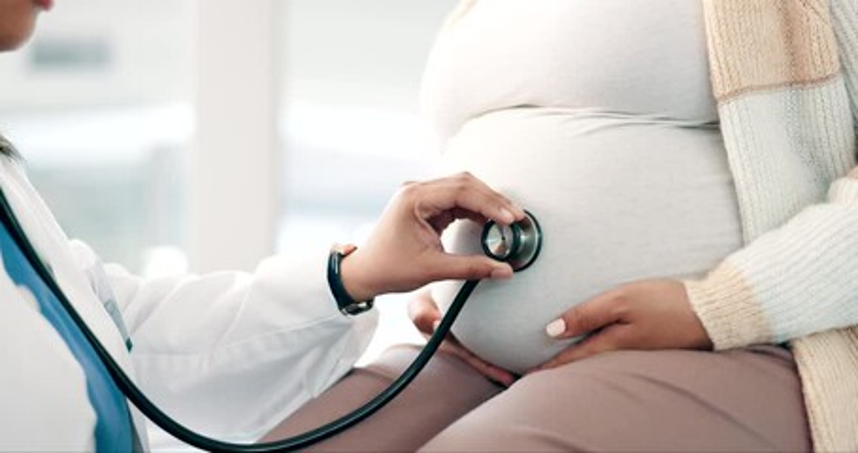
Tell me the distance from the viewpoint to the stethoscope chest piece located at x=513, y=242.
1.364 meters or so.
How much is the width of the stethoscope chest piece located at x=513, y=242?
I'd say 0.048 meters.
